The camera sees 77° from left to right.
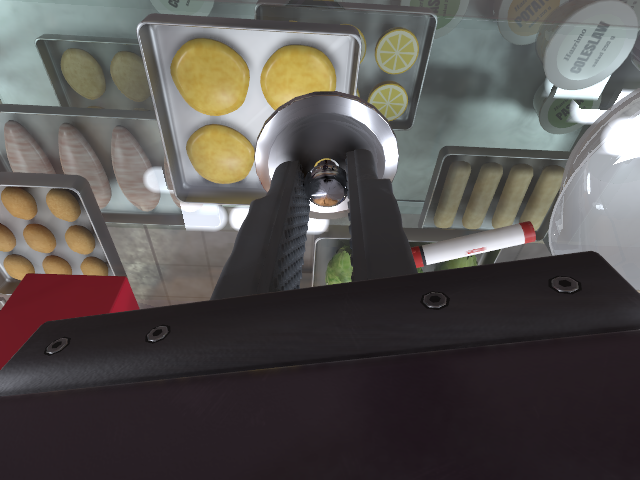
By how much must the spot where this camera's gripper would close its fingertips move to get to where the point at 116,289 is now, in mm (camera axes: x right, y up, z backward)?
(-184, -71, -174)

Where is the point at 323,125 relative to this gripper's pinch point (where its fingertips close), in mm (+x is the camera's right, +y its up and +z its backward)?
(-2, 22, 11)

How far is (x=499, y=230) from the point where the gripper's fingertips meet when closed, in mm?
199

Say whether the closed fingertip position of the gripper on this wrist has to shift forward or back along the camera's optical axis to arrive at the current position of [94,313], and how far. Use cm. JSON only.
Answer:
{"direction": "forward", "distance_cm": 15.4}

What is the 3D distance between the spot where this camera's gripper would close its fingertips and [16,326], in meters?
0.301

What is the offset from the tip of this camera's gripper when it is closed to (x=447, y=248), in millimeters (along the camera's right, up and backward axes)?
(101, -34, -146)

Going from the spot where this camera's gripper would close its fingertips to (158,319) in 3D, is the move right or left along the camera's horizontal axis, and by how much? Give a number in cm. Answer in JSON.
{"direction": "left", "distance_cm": 3.5}

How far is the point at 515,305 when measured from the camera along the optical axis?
6.4 centimetres

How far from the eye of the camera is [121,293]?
35.9cm

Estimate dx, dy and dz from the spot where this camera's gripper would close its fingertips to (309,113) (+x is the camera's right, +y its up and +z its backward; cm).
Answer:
(-0.8, 2.6, 1.4)

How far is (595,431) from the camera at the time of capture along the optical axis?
0.044 metres

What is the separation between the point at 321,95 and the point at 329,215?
0.063 meters

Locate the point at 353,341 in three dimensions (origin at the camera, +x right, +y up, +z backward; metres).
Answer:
(0.005, -0.016, -0.064)

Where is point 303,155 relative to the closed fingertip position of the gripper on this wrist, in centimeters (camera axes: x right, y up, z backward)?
(-1.1, 1.1, 0.2)

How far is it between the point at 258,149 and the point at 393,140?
0.061 m

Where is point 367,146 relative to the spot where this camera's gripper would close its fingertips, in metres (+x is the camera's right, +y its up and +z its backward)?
(0.018, 0.015, 0.004)

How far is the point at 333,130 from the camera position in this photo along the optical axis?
0.572ft

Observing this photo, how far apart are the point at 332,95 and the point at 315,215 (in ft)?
0.209

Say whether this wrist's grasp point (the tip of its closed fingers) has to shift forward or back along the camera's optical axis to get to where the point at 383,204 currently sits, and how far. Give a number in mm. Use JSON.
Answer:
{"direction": "back", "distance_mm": 59}

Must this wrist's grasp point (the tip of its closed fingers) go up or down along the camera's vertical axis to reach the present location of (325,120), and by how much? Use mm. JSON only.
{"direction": "up", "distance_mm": 24}
